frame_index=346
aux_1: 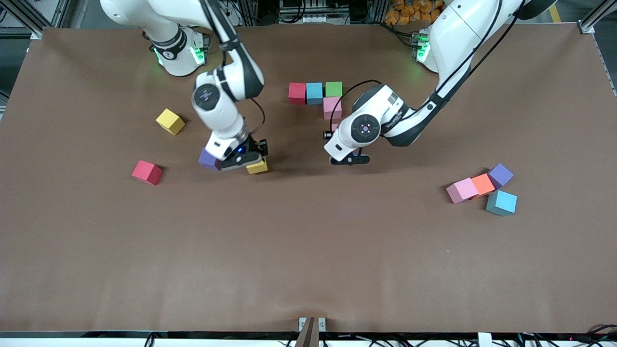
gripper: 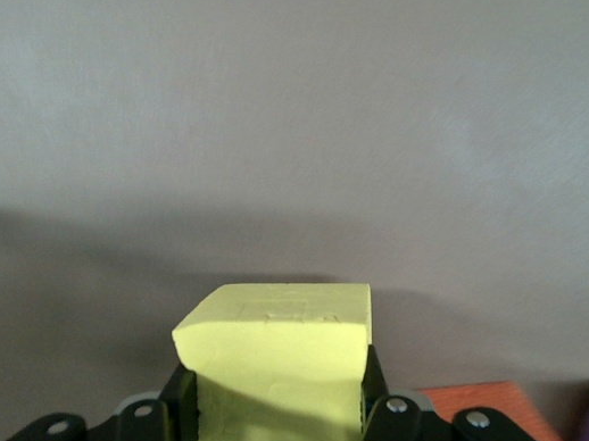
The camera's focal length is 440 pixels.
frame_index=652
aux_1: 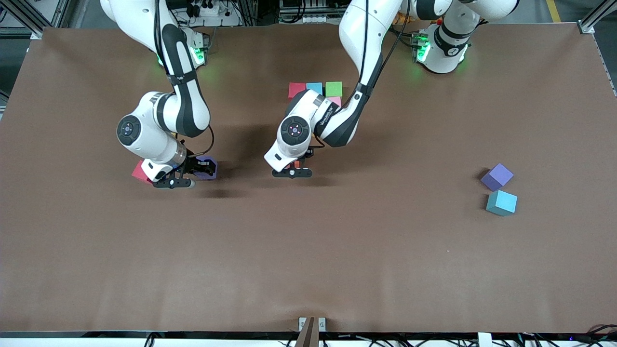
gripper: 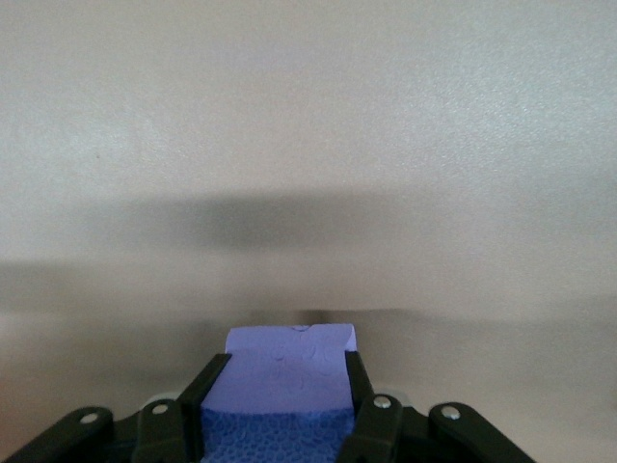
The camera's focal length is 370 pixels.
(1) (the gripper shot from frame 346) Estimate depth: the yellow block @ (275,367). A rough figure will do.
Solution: Looks like 130 mm.
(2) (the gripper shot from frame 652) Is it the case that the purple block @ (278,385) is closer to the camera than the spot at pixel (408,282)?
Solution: Yes.
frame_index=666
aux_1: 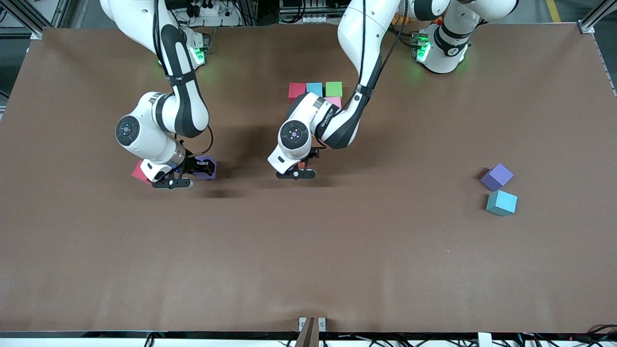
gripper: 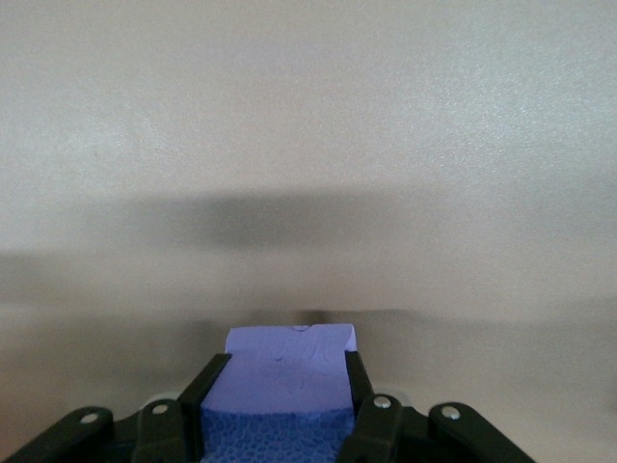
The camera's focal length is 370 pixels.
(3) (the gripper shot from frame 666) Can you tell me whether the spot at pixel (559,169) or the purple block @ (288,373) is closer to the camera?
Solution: The purple block @ (288,373), I think.
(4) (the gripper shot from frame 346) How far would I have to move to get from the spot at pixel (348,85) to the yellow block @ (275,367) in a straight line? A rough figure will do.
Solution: It comes to 143 mm.
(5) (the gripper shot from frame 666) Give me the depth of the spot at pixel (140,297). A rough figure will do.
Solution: Roughly 222 mm from the viewpoint.
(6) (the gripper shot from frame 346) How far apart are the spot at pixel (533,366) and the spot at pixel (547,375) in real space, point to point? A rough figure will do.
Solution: They're about 8 mm apart.
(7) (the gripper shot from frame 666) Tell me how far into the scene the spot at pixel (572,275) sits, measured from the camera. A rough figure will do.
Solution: 178 mm or so.
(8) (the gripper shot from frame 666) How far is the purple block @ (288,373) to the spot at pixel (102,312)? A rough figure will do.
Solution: Roughly 149 mm in a straight line.
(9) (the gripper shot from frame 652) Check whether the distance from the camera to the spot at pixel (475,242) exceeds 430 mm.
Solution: No.
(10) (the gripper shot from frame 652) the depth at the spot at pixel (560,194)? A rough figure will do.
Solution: That's 173 mm.
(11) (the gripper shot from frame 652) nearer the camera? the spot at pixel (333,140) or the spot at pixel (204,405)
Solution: The spot at pixel (204,405) is closer.
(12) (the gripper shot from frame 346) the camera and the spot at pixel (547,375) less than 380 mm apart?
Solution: Yes.
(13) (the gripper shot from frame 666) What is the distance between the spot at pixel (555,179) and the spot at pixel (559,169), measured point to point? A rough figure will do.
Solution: They're about 5 mm apart.
